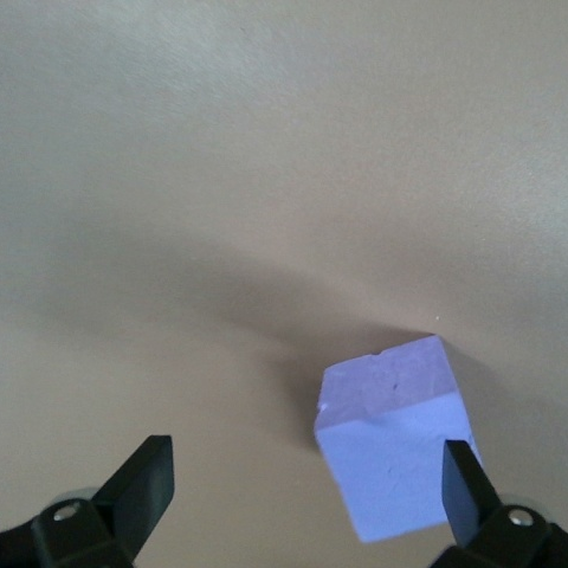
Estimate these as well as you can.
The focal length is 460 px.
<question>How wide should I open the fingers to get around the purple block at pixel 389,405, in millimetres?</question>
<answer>Roughly 58 millimetres.</answer>
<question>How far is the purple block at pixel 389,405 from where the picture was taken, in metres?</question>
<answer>Around 0.182 metres.</answer>
